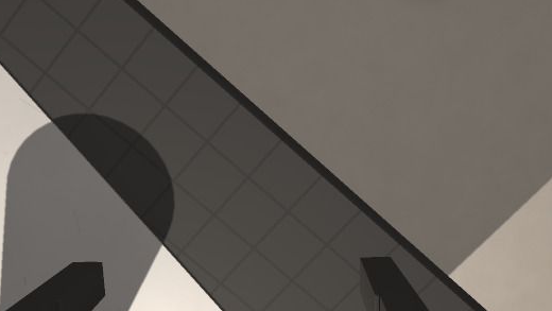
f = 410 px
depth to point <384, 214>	93 cm
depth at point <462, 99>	87 cm
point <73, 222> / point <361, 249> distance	17 cm
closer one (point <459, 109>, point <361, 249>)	Point <361, 249>
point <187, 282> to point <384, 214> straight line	74 cm
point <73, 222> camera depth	25 cm
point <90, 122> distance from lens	24 cm
